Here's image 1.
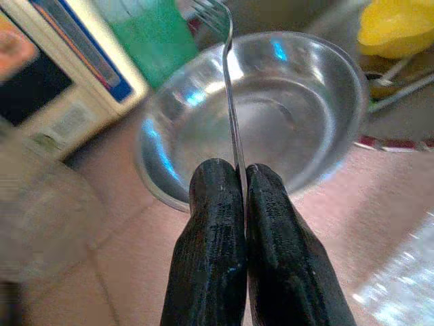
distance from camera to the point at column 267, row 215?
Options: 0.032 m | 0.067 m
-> 0.067 m
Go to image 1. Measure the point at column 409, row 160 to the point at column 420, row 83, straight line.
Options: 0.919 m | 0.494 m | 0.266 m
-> 0.266 m
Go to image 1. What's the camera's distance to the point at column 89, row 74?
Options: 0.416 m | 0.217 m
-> 0.217 m
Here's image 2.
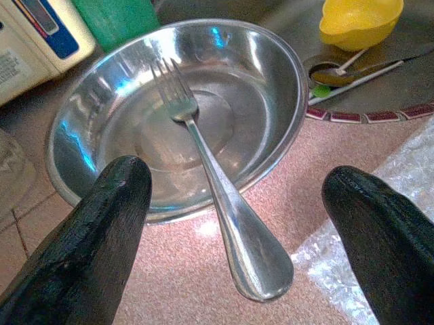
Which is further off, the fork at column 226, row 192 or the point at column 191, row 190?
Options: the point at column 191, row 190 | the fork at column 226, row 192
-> the point at column 191, row 190
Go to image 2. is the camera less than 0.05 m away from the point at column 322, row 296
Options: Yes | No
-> No
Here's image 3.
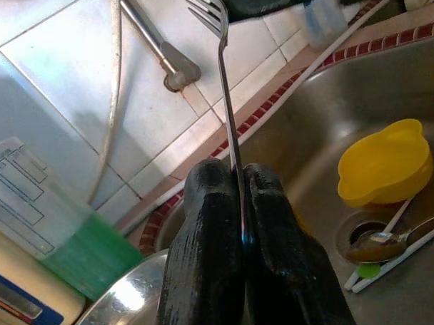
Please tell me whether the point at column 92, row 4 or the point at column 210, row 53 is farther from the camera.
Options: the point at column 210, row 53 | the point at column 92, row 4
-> the point at column 210, row 53
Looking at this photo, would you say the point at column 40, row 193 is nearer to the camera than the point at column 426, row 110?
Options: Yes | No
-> Yes
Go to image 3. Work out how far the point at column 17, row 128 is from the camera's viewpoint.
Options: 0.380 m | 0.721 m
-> 0.380 m
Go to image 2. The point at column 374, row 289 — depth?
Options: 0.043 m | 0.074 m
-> 0.074 m
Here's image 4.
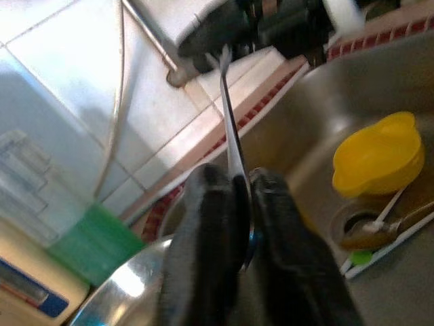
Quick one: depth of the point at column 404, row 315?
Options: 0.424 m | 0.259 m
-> 0.259 m
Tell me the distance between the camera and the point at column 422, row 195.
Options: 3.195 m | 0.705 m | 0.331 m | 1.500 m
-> 0.331 m
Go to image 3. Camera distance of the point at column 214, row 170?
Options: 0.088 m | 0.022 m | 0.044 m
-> 0.088 m
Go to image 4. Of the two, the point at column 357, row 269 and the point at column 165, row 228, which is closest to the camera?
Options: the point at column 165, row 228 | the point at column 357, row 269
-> the point at column 357, row 269
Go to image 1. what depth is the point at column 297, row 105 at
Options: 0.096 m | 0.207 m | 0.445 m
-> 0.207 m
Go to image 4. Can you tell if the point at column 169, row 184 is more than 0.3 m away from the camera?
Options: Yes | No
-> Yes
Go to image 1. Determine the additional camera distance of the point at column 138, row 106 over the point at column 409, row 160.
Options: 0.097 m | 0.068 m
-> 0.097 m
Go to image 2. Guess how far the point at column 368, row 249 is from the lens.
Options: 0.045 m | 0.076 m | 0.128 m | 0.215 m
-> 0.076 m
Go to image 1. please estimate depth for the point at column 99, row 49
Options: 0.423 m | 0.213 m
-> 0.213 m
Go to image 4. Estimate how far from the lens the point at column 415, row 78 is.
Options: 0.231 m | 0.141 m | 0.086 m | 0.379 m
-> 0.379 m
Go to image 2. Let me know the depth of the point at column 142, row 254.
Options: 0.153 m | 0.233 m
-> 0.153 m
